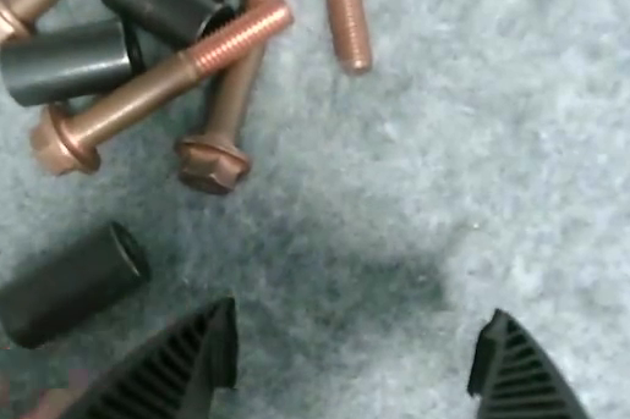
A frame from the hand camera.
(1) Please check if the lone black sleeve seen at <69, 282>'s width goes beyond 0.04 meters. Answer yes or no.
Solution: no
